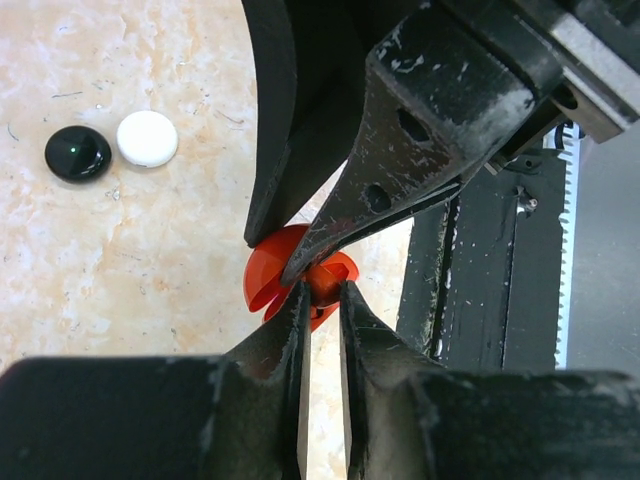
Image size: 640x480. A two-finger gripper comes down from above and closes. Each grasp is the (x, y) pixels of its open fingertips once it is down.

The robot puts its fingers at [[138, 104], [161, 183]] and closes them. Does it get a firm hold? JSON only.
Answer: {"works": true}

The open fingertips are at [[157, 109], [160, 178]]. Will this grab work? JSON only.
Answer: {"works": true}

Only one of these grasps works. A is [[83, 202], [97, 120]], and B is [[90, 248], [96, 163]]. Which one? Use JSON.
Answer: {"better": "A", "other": "finger_hits_object"}

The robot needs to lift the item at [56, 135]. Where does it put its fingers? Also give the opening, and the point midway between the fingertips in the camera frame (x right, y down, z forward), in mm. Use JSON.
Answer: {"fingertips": [[80, 195], [83, 124]], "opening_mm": 65, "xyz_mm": [-207, -69, 329]}

